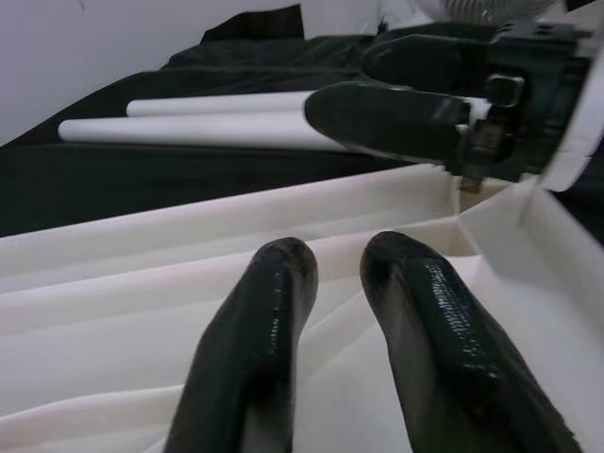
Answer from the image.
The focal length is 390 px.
Give the 3D distance separating the spot at (x=550, y=111) and the spot at (x=545, y=176).
Answer: 1 inch.
How far is the spot at (x=545, y=176) from where the picture was taken?
Answer: 6 inches.
Where along the depth axis is the spot at (x=565, y=139), counting from the camera?
Answer: 5 inches.
From the camera's point of view, is the spot at (x=550, y=111) or the spot at (x=92, y=130) farther away?
Answer: The spot at (x=92, y=130).
